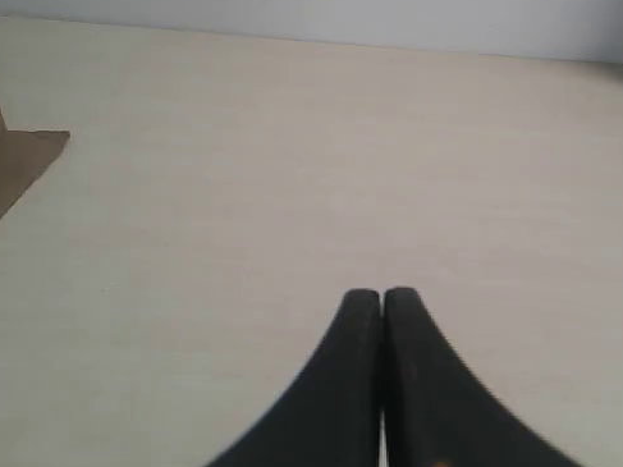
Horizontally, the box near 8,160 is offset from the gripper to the left.
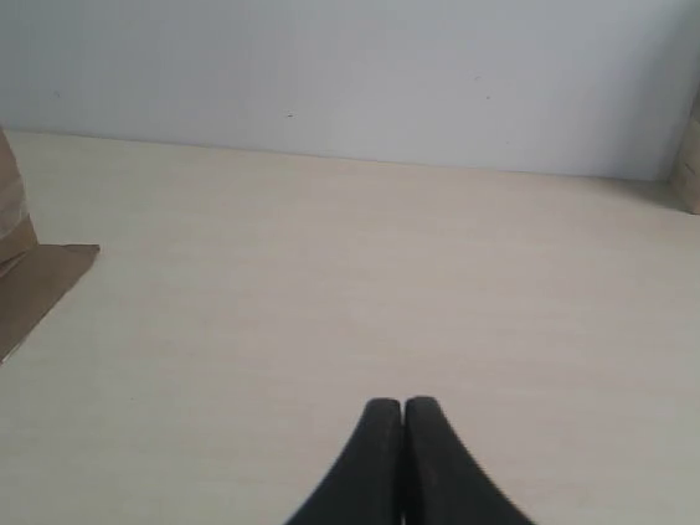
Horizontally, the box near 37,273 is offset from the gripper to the left.
